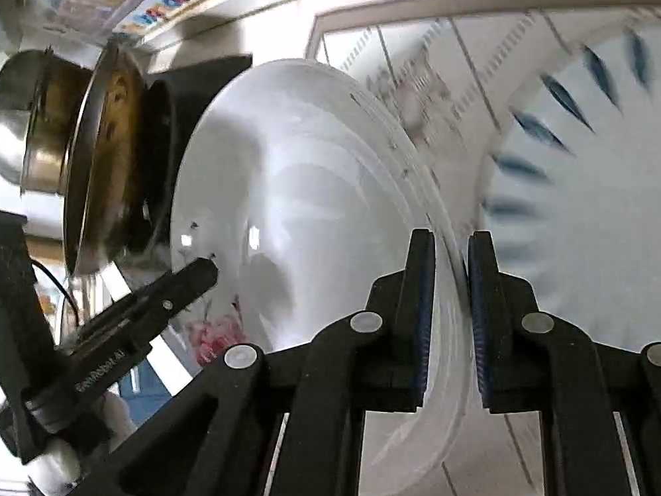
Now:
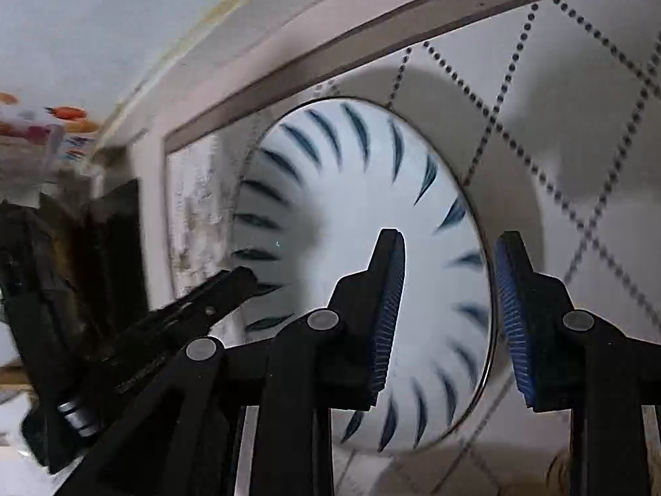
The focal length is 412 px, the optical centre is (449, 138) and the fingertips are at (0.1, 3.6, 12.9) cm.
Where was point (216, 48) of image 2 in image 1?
out of view
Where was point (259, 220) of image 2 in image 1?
[536, 134]
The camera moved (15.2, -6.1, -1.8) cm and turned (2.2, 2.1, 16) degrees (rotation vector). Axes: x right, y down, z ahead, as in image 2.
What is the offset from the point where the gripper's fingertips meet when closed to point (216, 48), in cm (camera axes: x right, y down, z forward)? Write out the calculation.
Match in image 1: out of view, so can't triangulate
Estimated depth ≈ 26.6 cm
Right of the camera ≈ -17.4 cm
Down from the camera ≈ -6.8 cm
From the fingertips = (right, down, depth) − fingertips = (-17.4, -6.8, 26.6) − (0.1, 3.6, 12.9) = (-17.5, -10.4, 13.7) cm
Is that point where the fingertips would close? no
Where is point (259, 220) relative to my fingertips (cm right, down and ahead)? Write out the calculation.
Match in image 1: (536, 134)
Lens distortion: significant, but it mostly cancels in the depth
Without the rotation = (536, 134) rotated by (-2.2, -2.1, -16) degrees = (518, 128)
Disparity in x = 518 − 259 = 259 px
Pixels from centre = 518 − 449 = 69 px
Depth = (focal length × move right − pixels from centre × move ahead) / disparity = (412 × 15.2 − 69 × (-1.8)) / 259 = (6262.4 − (-124.2)) / 259 = 6386.6 / 259 = 24.7 cm
Right of the camera ≈ -12.6 cm
Down from the camera ≈ 5.4 cm
From the fingertips = (right, down, depth) − fingertips = (-12.6, 5.4, 24.7) − (0.1, 3.6, 12.9) = (-12.7, 1.8, 11.8) cm
Is that point where the fingertips would close? no
